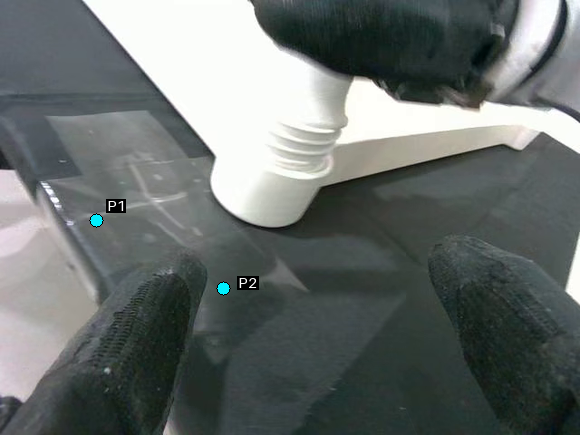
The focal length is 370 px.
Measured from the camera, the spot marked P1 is 15.4cm away.
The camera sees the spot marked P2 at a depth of 15.5cm.
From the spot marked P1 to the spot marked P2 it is 6.1cm.
